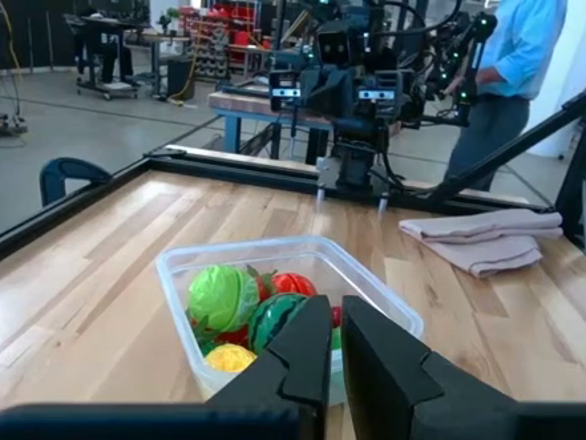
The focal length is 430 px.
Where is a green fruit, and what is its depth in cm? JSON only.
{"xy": [281, 306], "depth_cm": 31.6}
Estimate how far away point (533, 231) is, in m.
0.63
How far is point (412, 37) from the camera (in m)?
0.56
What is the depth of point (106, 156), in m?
3.52
